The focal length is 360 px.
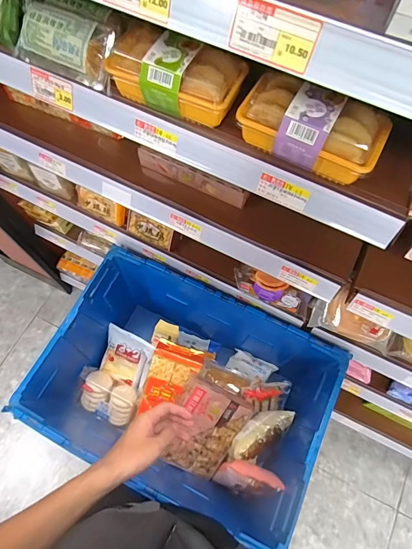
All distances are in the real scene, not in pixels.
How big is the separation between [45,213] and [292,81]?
96.9cm

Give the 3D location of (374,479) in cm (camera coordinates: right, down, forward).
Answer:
(63.5, 77.5, 135.6)

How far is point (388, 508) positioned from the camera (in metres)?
1.31

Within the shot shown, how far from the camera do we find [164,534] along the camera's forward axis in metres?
0.36

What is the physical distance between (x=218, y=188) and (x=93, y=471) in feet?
1.53

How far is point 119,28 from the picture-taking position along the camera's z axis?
446 mm

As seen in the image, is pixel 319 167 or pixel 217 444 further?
pixel 217 444

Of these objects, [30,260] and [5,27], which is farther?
[30,260]

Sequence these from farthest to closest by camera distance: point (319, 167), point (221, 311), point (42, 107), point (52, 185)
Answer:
1. point (221, 311)
2. point (52, 185)
3. point (42, 107)
4. point (319, 167)

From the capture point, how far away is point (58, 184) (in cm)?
87.2

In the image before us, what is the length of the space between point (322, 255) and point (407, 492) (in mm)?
1205

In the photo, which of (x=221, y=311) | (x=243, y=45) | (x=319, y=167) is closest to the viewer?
(x=243, y=45)

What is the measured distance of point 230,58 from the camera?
1.383 feet

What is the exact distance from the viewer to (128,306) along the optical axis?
3.392 ft

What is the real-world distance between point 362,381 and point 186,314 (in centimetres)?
51.5

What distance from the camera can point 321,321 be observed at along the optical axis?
765 mm

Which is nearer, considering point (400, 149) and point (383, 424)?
point (400, 149)

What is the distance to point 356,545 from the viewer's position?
4.192ft

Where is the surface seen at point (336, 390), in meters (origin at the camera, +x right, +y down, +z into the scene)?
(0.269, 0.241, 0.741)

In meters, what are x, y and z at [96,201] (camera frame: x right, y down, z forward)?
(-0.262, -0.174, 0.858)

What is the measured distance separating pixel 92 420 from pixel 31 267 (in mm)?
742

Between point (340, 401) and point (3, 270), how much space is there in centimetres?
153.9

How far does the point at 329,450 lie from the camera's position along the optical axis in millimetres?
1382
